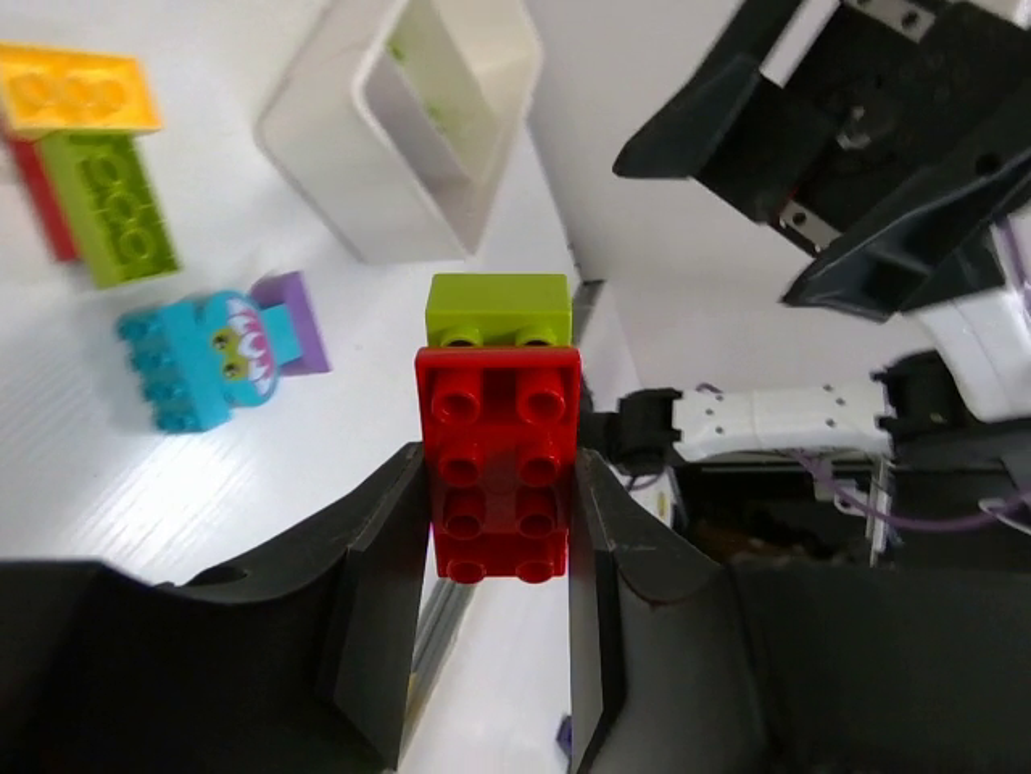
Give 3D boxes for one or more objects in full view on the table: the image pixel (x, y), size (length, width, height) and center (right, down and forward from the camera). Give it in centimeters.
1. blue toy block: [197, 362]; [9.6, 6.1, 3.2]; [-15.6, -2.0, 34.3] cm

